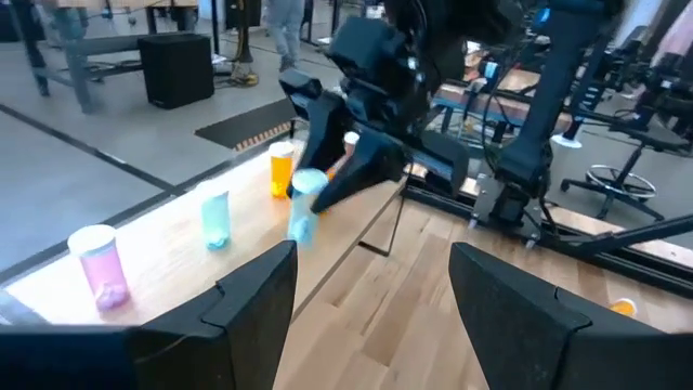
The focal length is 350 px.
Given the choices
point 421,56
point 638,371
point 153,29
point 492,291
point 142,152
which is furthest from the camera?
point 153,29

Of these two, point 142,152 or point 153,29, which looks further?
point 153,29

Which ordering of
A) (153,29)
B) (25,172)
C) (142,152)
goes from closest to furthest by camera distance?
(25,172), (142,152), (153,29)

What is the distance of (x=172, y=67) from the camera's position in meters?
2.895

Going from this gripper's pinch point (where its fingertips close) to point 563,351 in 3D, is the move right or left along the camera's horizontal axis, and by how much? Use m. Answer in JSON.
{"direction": "right", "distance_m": 0.028}

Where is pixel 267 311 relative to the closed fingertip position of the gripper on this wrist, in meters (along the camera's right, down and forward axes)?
(-0.027, 0.005, -0.035)

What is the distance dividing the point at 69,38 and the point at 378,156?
3.312 metres

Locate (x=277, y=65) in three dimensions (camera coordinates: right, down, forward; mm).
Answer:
(-933, -1741, 4605)

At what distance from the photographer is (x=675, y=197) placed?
271.8 centimetres

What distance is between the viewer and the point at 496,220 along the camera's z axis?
2.178ft

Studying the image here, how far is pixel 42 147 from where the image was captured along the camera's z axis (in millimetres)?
2272

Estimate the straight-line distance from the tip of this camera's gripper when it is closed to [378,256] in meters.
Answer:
0.467

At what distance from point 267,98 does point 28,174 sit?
2113 millimetres

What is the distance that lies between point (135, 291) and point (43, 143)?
279.5cm

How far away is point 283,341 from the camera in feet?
0.293

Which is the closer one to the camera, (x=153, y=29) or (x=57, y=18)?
(x=57, y=18)

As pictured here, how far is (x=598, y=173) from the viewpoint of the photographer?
106.96 inches

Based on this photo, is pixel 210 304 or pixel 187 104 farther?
pixel 187 104

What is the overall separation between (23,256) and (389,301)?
5.902 ft

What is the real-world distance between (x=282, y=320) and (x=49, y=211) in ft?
7.427

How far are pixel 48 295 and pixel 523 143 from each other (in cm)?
64.5

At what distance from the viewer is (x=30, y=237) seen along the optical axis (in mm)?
1605

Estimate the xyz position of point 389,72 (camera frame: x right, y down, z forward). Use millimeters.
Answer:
(30, -93, 258)

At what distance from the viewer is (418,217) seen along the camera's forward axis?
26.75 inches

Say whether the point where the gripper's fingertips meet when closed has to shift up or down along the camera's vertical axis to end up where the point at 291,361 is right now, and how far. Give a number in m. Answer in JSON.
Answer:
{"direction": "down", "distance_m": 0.168}

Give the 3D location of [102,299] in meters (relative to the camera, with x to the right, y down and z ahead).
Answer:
(-0.179, 0.074, 0.252)

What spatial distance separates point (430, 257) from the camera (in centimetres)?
58.2
